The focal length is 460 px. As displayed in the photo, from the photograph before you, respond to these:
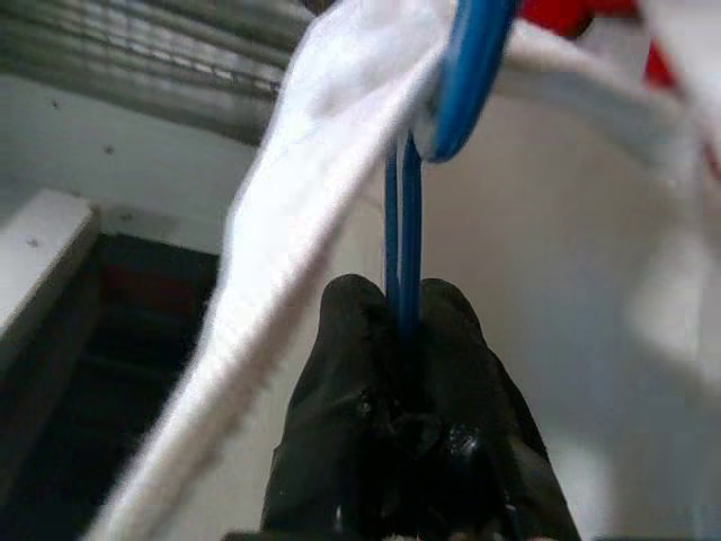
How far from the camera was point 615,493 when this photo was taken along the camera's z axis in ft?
0.392

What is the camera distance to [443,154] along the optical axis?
0.215 ft

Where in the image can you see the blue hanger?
(412, 214)

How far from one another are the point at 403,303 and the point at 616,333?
86 millimetres

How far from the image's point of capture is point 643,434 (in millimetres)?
116

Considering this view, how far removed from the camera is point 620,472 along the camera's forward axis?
12.0 cm

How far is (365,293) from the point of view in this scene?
0.078m

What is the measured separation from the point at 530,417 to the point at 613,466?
7.8cm

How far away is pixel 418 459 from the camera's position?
6.1cm

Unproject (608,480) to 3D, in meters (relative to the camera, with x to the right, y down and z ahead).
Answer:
(0.067, 0.057, 0.122)

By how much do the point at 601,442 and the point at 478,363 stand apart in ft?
0.280

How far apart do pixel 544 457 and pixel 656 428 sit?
7.3 cm

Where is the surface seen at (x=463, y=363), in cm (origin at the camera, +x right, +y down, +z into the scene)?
(1.5, 1.4, 6.7)

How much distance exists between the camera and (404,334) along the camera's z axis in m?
0.074

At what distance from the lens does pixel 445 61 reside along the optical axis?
0.066 metres
